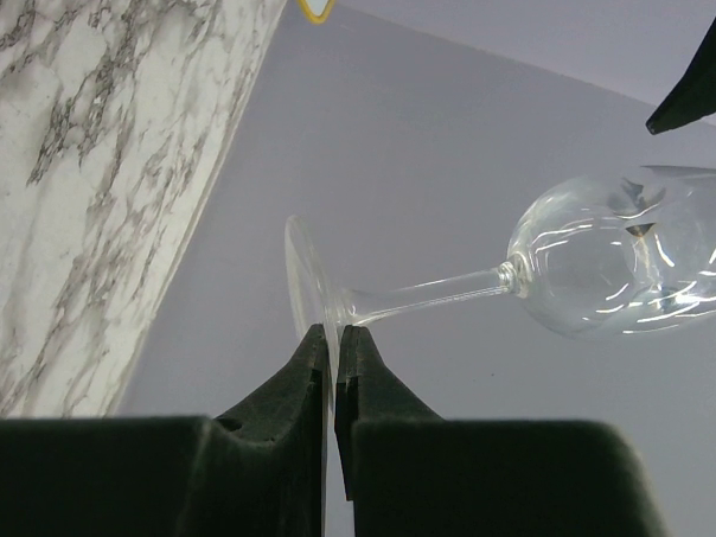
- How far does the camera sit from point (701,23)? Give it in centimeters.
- roughly 69.0 cm
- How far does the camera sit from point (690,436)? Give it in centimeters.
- roughly 69.5 cm
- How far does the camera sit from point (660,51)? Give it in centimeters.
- roughly 75.0 cm
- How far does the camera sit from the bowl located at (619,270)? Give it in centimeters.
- roughly 17.0 cm
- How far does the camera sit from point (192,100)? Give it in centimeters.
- roughly 54.4 cm
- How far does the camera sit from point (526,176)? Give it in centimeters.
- roughly 79.2 cm
